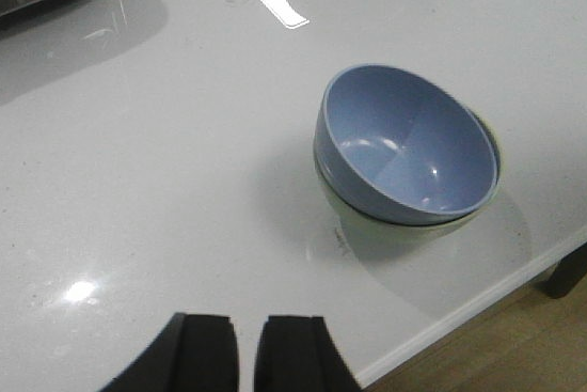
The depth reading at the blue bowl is 42.2 cm.
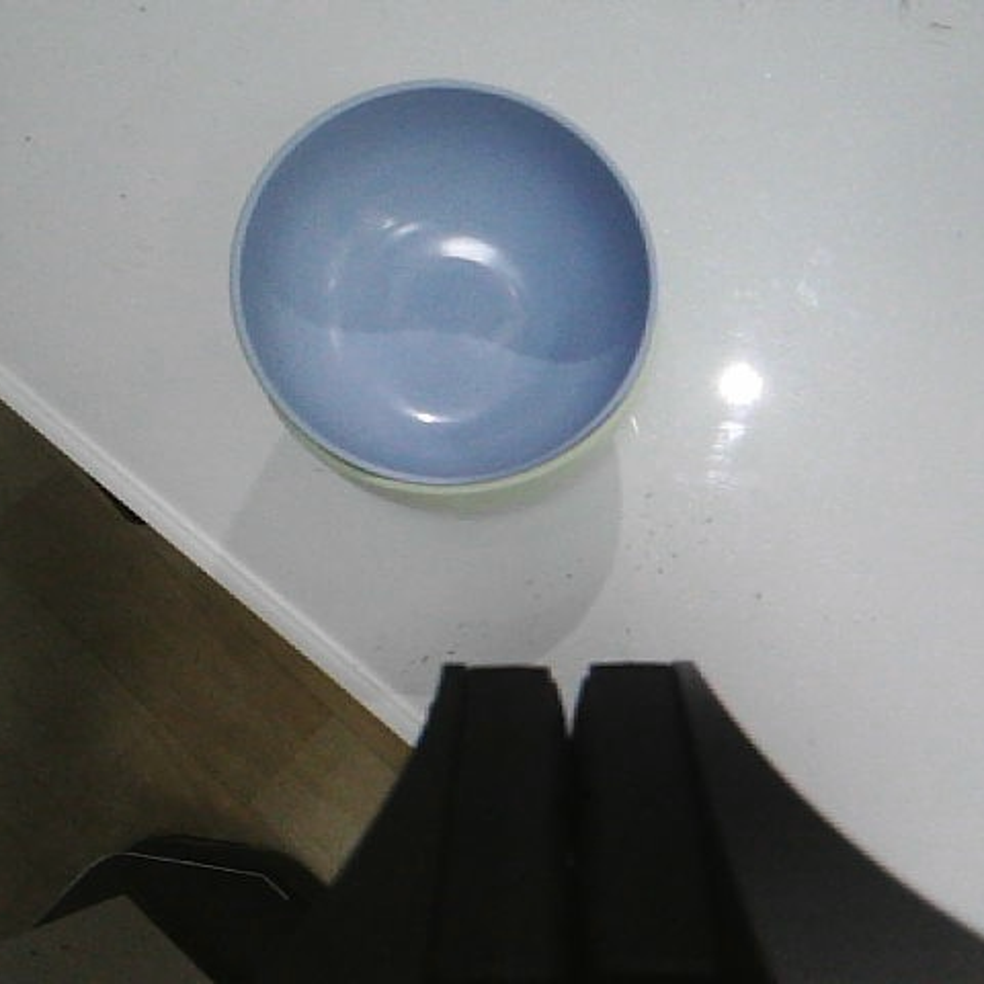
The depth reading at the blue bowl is 38.4 cm.
